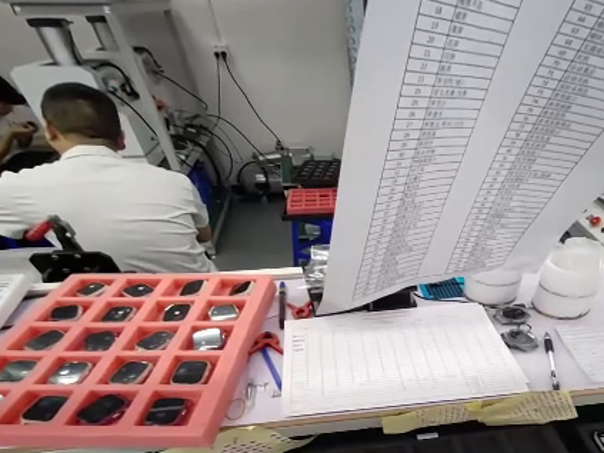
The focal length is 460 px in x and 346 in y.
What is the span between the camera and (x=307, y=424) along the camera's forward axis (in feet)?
1.557

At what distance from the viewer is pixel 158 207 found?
1.408 meters

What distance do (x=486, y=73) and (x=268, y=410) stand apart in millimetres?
470

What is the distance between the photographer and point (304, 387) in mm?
525

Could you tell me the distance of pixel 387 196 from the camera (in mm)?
242

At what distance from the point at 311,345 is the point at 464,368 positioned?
212mm

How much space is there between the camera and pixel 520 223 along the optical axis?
0.317 m

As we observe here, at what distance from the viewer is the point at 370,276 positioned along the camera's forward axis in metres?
0.275

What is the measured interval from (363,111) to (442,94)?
4.7 centimetres

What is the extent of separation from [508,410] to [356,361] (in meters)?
0.214

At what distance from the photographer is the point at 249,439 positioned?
1.667ft

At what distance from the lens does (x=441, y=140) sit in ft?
0.797

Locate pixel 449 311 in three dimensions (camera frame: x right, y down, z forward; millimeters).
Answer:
(218, 162, 649)

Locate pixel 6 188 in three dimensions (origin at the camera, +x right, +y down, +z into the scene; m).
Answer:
(-0.683, -0.090, 1.354)

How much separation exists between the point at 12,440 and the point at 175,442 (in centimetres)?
17.6

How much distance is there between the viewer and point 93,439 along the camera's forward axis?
47.4 centimetres

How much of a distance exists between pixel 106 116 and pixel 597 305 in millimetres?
1284

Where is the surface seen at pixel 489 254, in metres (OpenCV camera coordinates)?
(0.140, 0.024, 0.330)
